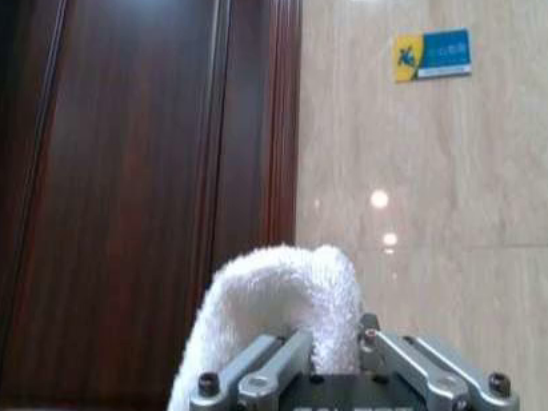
what is distance of pixel (x=490, y=0) to the camera
Answer in millimetres.
688
Please verify whether the lens is less than 440 mm from pixel (x=547, y=67).
no
From the camera, how far is pixel (x=504, y=250)? Answer in millimetres.
603
Pixel (x=116, y=392) and pixel (x=446, y=87): which is further from the camera?
pixel (x=116, y=392)
Between pixel (x=116, y=392) and pixel (x=504, y=250), how far is it? Answer in millimetres.
709
Camera-wise, pixel (x=290, y=82) or pixel (x=240, y=80), which is closer?
pixel (x=290, y=82)
